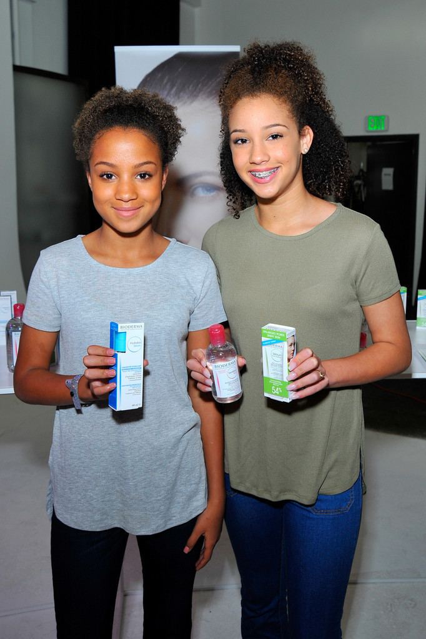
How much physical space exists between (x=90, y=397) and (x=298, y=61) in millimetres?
867

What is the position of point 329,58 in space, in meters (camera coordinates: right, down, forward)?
(1.20, -2.70, 6.25)

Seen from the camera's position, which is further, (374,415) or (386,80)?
(386,80)

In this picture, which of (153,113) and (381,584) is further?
(381,584)

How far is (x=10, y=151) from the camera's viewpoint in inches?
190

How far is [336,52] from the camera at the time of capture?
245 inches

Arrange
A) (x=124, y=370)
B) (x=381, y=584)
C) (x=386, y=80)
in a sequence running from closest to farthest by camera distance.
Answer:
(x=124, y=370), (x=381, y=584), (x=386, y=80)

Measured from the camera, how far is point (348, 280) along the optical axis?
1293 millimetres

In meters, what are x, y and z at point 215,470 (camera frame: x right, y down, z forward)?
(0.00, 0.34, 1.36)

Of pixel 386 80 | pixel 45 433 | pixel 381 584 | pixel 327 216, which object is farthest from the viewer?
pixel 386 80

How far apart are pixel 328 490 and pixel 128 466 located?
44 centimetres

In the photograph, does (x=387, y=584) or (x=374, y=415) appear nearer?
(x=387, y=584)

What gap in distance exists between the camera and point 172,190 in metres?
3.00

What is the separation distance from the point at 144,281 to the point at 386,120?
224 inches

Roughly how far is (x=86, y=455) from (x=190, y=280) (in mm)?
423

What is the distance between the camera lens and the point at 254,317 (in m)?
1.34

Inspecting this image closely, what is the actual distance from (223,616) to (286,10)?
5.92 metres

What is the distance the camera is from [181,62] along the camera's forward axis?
2871 mm

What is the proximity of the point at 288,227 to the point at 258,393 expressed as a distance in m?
0.38

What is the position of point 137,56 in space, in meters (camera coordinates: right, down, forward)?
(-0.36, -1.25, 2.88)

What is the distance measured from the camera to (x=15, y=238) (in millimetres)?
4949

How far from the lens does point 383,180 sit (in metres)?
6.54

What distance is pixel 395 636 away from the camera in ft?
6.94
